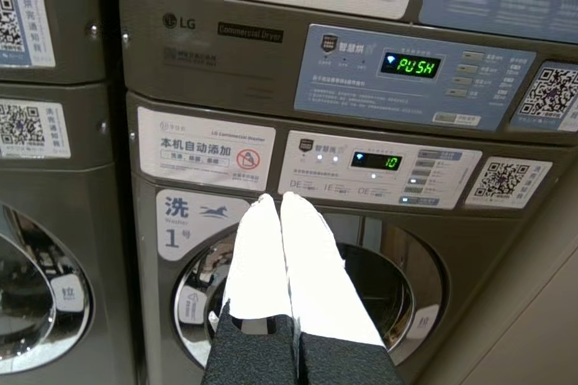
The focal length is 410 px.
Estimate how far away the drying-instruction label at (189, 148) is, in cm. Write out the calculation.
Physical size: about 18.9 cm
Edges: (139, 140), (270, 161)
Size in pixels = sqrt((270 - 139)^2 + (161 - 140)^2) = 133 px
Depth = focal length * physical size / size in pixels = 410 * 18.9 / 133 = 58.3 cm
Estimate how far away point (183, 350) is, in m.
0.872
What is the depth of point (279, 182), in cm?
59.6
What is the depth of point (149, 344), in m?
0.889
